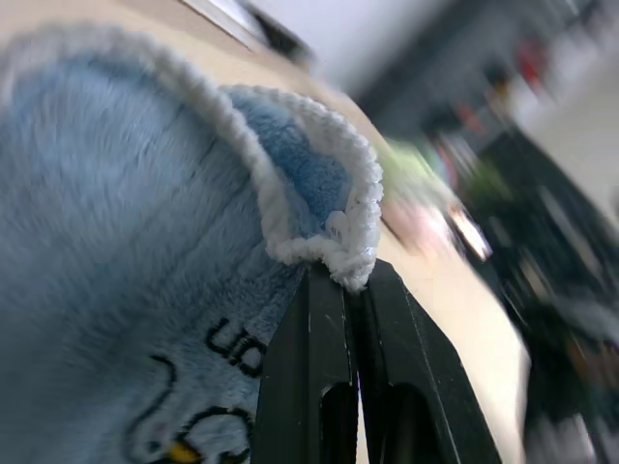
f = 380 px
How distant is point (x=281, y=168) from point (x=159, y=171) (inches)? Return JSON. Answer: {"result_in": 1.2}
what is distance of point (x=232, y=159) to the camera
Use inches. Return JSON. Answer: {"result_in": 3.8}
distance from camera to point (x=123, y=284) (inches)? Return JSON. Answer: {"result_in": 3.7}
